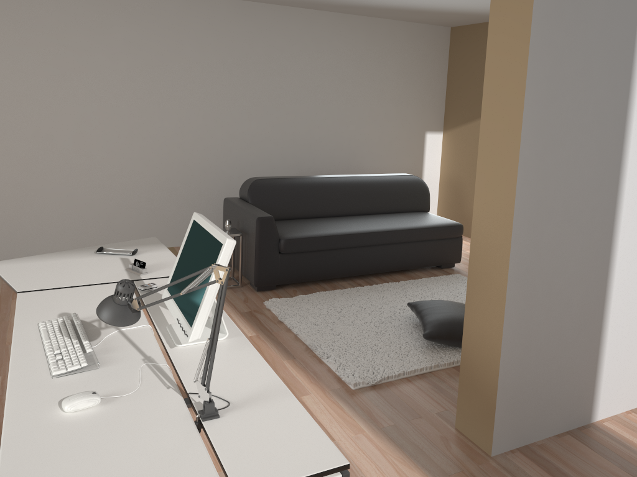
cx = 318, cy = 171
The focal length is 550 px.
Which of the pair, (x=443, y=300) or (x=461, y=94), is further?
(x=461, y=94)

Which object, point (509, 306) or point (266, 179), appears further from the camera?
point (266, 179)

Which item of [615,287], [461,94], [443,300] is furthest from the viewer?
[461,94]

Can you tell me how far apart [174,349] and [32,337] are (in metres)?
0.54

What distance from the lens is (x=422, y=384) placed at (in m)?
3.19

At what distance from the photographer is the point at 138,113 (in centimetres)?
546

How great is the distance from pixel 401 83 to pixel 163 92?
2921mm

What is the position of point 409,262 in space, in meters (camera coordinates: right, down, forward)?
(0.86, 0.87, 5.20)

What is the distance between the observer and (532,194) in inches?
96.1

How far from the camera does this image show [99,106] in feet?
17.4

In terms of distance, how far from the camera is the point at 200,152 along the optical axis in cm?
580

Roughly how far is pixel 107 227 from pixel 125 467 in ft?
14.6

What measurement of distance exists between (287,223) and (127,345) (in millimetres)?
3045

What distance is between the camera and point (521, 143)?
237 centimetres

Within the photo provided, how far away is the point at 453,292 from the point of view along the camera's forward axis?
469 centimetres

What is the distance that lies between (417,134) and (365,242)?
2553 mm

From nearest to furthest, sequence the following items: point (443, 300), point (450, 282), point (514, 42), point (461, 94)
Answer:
1. point (514, 42)
2. point (443, 300)
3. point (450, 282)
4. point (461, 94)

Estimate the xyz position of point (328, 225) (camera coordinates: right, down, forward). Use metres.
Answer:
(0.09, 0.50, 5.03)

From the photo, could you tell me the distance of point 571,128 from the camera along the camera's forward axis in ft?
8.20

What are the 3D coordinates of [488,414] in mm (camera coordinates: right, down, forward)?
(796, 1146, 2570)

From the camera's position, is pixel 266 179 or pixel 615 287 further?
pixel 266 179

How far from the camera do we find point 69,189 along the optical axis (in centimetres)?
528

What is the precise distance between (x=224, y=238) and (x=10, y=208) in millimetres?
4048
